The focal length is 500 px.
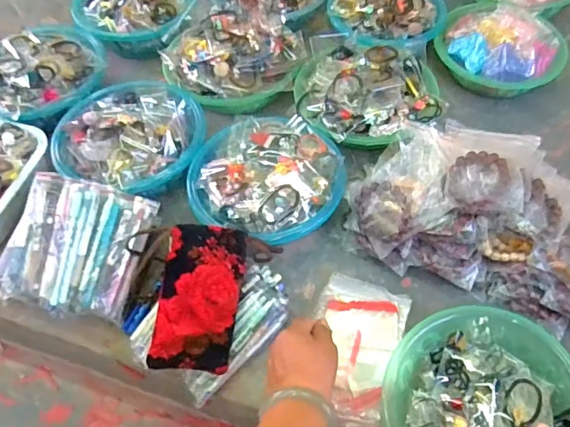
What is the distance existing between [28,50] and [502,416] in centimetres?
93.1

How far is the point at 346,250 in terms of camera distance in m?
0.75

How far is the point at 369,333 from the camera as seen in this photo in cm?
67.1

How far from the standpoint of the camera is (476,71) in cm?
86.2

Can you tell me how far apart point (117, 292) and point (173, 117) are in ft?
0.94

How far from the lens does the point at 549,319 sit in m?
0.64

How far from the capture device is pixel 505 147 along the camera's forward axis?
2.167ft

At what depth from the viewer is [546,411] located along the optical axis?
1.841ft

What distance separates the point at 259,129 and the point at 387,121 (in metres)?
0.21

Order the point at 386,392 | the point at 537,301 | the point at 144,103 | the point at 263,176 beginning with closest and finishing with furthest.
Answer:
the point at 386,392, the point at 537,301, the point at 263,176, the point at 144,103

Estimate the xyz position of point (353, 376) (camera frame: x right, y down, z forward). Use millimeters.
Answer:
(90, 214, 649)

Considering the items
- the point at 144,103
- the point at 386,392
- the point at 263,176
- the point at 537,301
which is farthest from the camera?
the point at 144,103

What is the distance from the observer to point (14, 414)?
835 millimetres

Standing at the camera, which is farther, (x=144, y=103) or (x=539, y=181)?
(x=144, y=103)

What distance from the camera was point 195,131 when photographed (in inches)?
32.19

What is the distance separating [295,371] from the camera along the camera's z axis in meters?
0.49

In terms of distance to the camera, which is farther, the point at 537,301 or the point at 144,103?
the point at 144,103

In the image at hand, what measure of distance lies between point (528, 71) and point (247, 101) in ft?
1.61

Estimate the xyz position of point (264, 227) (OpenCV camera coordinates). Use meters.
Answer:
(-0.025, 0.019, 0.706)

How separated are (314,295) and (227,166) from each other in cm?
22.6

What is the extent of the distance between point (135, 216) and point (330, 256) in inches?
10.83

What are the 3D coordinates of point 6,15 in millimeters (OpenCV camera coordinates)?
(-563, -407, 1130)

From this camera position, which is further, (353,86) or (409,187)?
(353,86)
